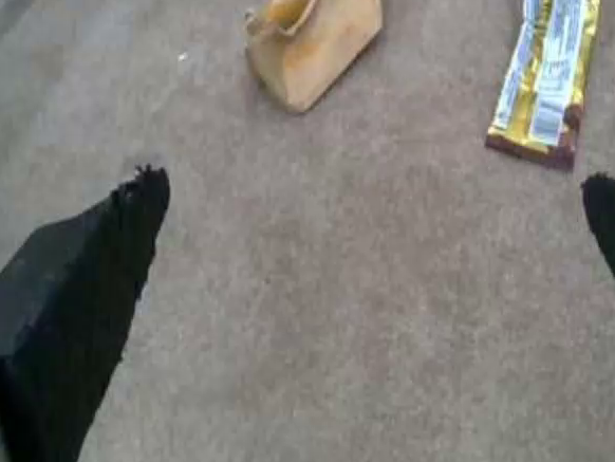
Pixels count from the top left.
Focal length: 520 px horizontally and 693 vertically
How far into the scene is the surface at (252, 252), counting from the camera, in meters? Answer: It's roughly 0.469 m from the lens.
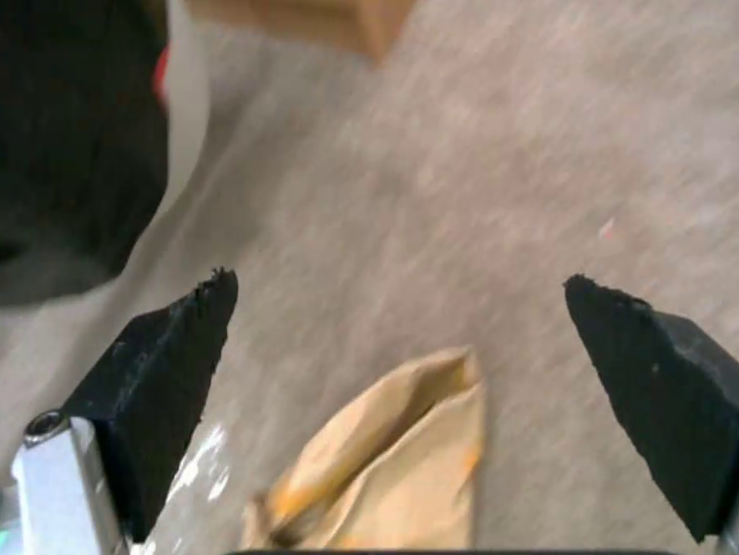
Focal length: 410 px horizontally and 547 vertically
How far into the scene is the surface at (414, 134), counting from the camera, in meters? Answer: It's roughly 0.421 m from the lens.
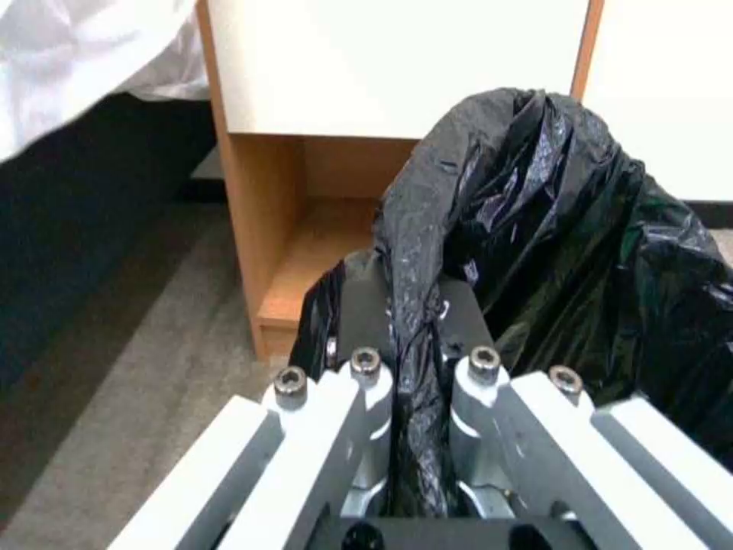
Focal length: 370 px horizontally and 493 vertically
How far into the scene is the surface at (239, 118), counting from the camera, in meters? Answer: It's roughly 0.416 m from the lens.
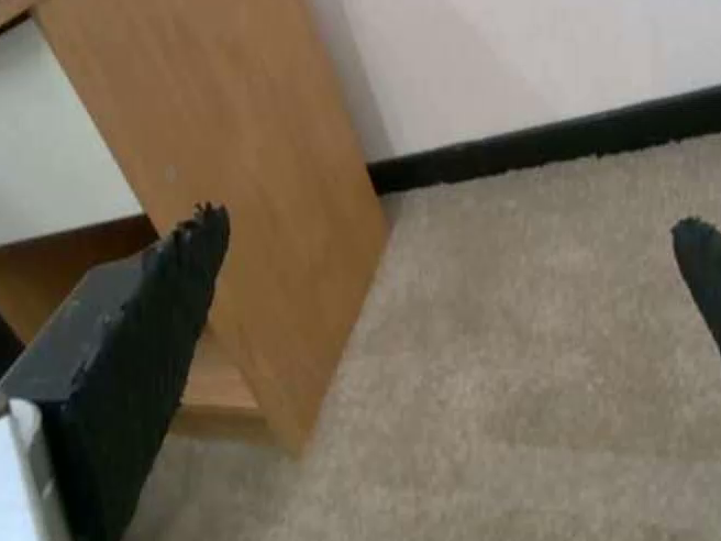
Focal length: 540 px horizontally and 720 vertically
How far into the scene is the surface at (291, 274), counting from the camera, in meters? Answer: It's roughly 0.662 m from the lens.
